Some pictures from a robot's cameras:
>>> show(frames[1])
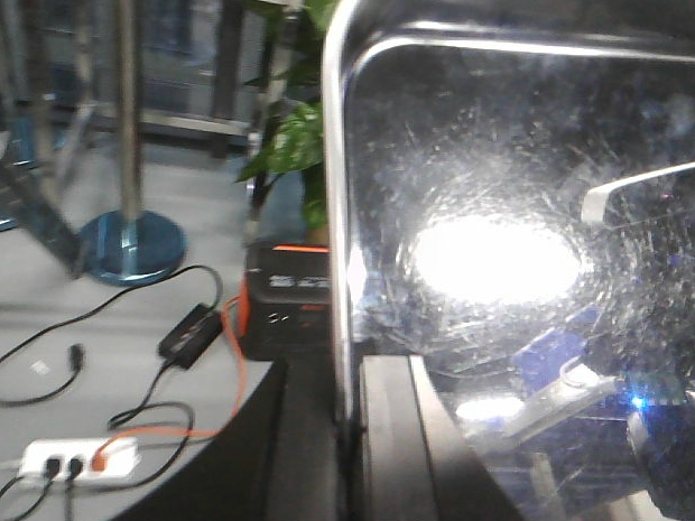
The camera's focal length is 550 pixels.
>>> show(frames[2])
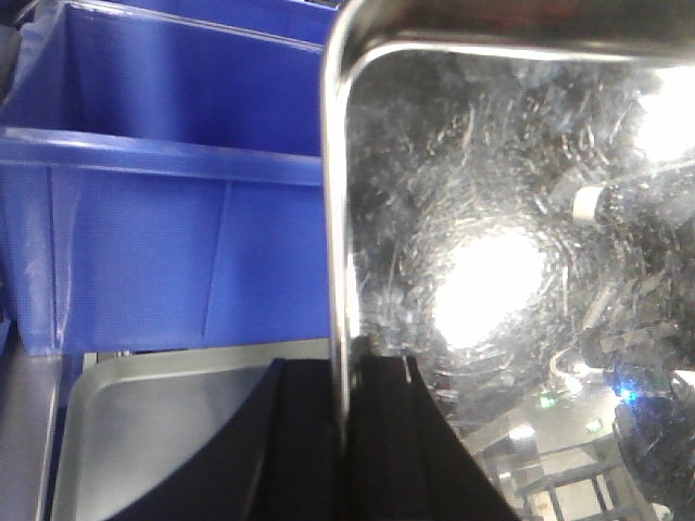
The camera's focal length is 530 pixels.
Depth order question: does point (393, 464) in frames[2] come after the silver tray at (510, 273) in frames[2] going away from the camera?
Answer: No
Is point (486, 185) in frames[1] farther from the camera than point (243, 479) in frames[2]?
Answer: Yes
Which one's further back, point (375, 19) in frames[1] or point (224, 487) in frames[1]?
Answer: point (375, 19) in frames[1]
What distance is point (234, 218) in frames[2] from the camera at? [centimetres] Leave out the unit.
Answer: 35.5
